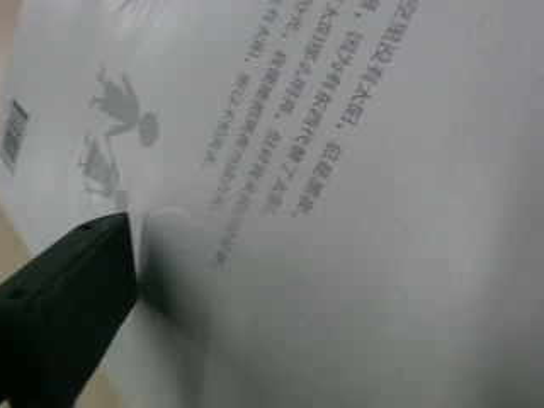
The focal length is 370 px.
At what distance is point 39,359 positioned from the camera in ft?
0.182

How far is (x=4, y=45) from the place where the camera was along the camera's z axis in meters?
0.301

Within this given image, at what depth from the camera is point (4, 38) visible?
0.305 m

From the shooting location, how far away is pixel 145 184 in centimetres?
9.4
